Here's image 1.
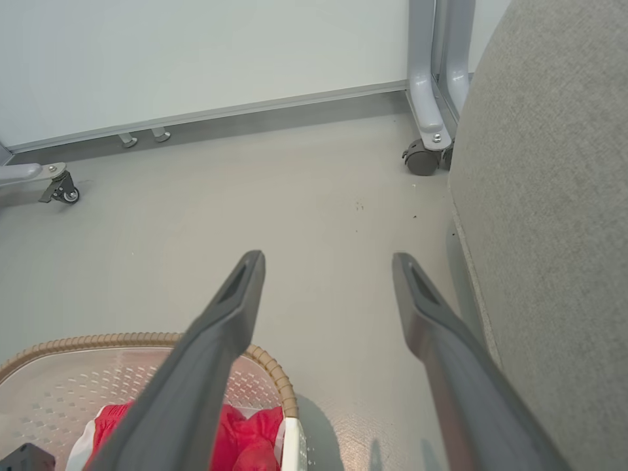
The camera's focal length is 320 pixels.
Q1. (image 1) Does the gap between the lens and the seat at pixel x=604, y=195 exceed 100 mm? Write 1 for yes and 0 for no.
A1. 1

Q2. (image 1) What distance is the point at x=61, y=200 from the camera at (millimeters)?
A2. The photo places the point at x=61, y=200 at a depth of 657 mm.

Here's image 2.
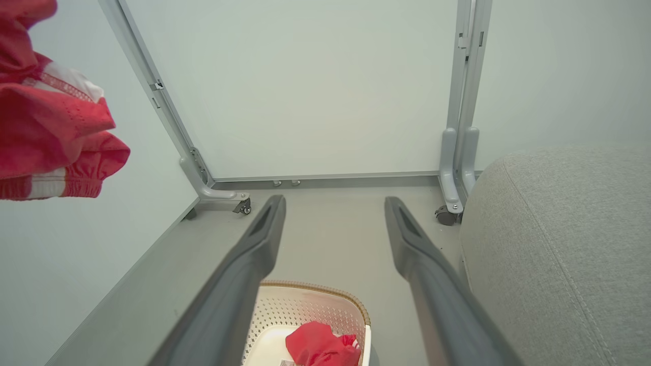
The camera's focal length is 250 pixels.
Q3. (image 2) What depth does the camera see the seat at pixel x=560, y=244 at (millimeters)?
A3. The camera sees the seat at pixel x=560, y=244 at a depth of 285 mm.

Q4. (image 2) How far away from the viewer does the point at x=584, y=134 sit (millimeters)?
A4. Seen from the camera, the point at x=584, y=134 lies at a depth of 702 mm.

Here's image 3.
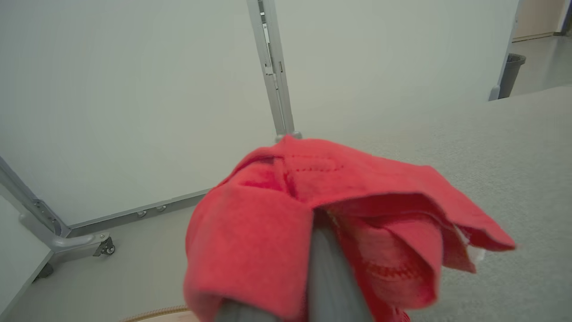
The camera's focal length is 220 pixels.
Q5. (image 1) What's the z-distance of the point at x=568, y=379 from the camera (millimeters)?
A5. The distance between the camera and the point at x=568, y=379 comes out to 154 mm.

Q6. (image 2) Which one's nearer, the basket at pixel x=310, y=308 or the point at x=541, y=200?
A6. Weighing the basket at pixel x=310, y=308 against the point at x=541, y=200 for camera distance, the nearer is the point at x=541, y=200.

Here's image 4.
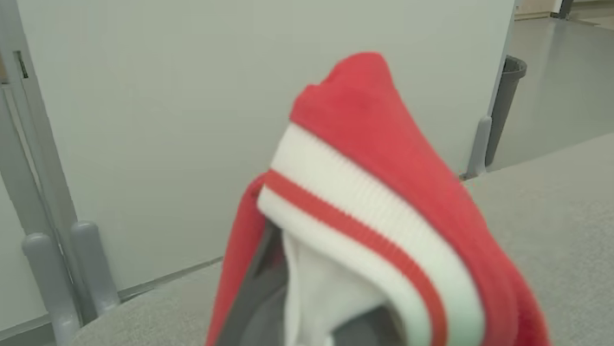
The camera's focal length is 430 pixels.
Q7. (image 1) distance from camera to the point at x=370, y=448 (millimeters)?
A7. The distance from the camera to the point at x=370, y=448 is 326 mm.

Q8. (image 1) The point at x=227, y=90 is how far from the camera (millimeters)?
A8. Measured from the camera, the point at x=227, y=90 is 636 mm away.

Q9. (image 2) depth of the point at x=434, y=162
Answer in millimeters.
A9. In camera coordinates, the point at x=434, y=162 has a depth of 859 mm.

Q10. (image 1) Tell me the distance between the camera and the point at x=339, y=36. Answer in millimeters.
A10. Along the camera's viewing axis, the point at x=339, y=36 is 558 mm out.

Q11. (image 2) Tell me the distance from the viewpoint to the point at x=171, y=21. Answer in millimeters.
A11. The point at x=171, y=21 has a depth from the camera of 746 mm.

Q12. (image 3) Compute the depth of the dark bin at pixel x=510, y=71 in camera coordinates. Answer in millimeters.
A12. The dark bin at pixel x=510, y=71 sits 955 mm from the camera.

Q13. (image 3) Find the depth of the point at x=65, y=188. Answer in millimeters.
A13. The point at x=65, y=188 lies at roughly 795 mm from the camera.

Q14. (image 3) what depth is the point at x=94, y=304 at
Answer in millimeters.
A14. The distance between the camera and the point at x=94, y=304 comes out to 644 mm.

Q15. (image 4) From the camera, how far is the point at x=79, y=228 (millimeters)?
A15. The camera depth at the point at x=79, y=228 is 636 mm.

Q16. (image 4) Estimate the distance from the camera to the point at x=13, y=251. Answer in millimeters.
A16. Looking through the camera, the point at x=13, y=251 is about 611 mm away.

